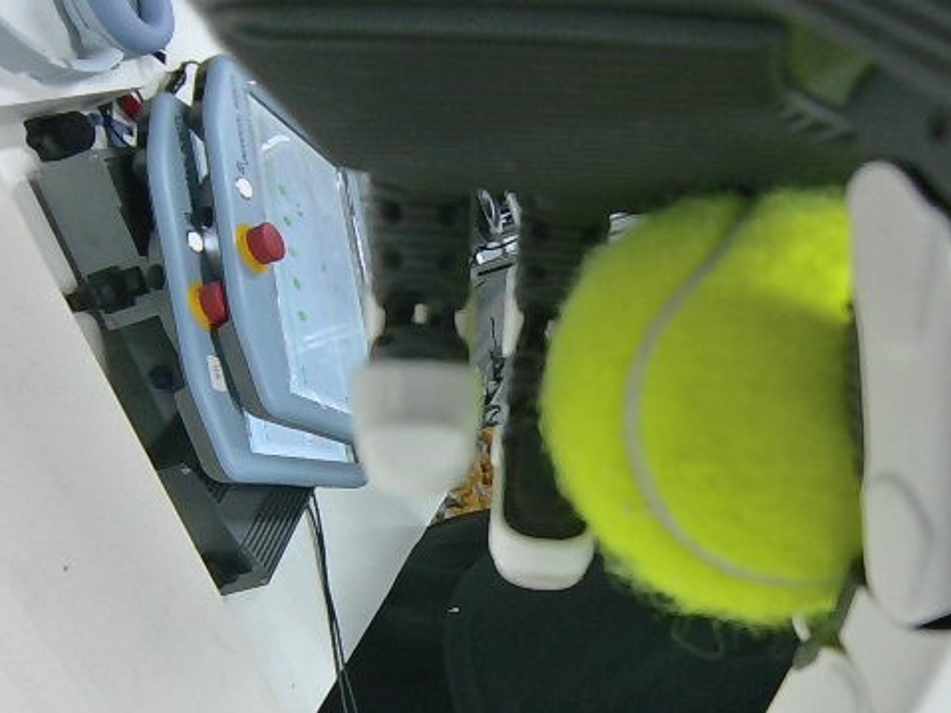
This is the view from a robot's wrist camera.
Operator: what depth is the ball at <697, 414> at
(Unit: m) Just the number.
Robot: 0.106
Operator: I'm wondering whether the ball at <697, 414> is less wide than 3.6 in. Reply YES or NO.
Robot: YES.
